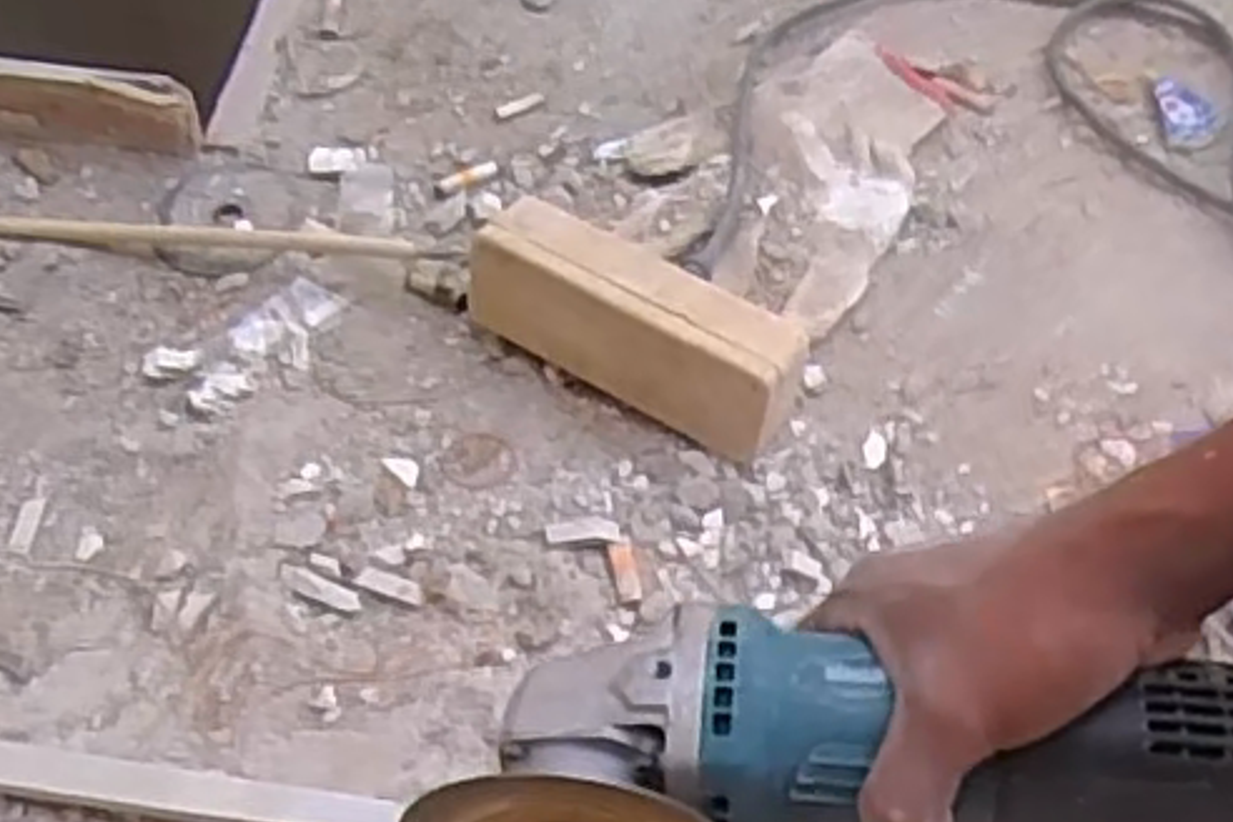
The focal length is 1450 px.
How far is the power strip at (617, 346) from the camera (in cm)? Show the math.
Endpoints: (472, 245), (791, 407)
Physical size ≈ 16.5 cm
Size in the image = sqrt((791 - 472)^2 + (407 - 245)^2) = 358 px
Depth = focal length * physical size / size in the image = 1450 * 16.5 / 358 = 66.8 cm
